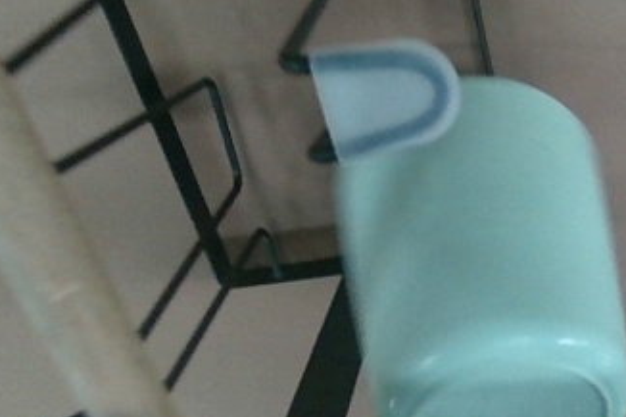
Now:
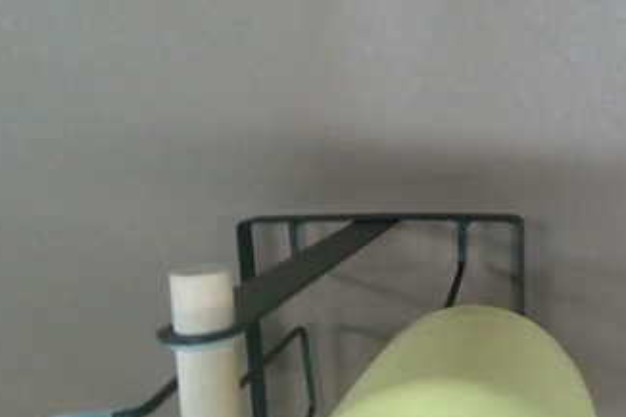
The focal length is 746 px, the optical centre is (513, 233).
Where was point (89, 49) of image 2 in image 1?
out of view
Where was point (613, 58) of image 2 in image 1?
out of view
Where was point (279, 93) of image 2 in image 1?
out of view
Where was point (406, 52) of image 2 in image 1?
out of view
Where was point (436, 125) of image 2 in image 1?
out of view
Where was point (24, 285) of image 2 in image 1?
out of view
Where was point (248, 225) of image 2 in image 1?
out of view
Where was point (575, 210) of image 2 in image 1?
out of view
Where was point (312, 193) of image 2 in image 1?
out of view
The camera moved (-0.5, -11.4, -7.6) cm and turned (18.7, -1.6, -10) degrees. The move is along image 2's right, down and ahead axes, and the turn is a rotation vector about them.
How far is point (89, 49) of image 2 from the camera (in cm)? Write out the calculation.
In image 1: out of view, so can't triangulate
Depth ≈ 34.0 cm
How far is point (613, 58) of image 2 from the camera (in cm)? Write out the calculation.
In image 1: out of view, so can't triangulate
Depth ≈ 32.2 cm
